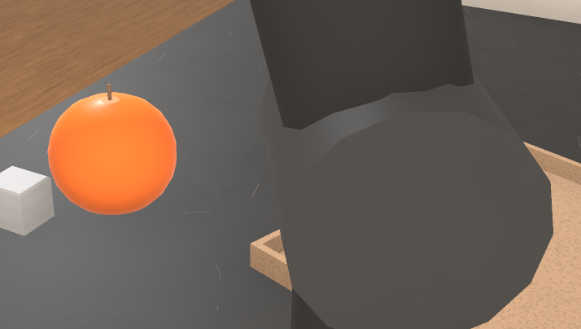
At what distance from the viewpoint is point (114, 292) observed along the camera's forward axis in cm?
53.1

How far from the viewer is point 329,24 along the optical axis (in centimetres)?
20.8

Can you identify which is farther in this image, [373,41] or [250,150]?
[250,150]

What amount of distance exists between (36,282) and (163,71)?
32.6 cm

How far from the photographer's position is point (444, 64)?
0.721 feet

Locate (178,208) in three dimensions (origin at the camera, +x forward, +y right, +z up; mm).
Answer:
(617, -73, -28)

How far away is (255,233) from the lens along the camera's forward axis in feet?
1.943

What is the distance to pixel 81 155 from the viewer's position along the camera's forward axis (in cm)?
56.3

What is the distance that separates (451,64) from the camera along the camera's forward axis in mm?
221

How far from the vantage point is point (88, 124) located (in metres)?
0.567

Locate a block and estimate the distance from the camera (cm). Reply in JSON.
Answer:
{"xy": [18, 200], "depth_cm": 56.7}

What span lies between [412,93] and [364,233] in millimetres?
34

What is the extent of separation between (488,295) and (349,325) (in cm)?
3.5

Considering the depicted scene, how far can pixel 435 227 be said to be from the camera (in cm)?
22.1

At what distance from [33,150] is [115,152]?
0.480 ft

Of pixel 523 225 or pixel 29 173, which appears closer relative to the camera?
pixel 523 225

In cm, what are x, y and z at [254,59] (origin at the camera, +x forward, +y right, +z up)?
(85.7, -3.3, 9.4)
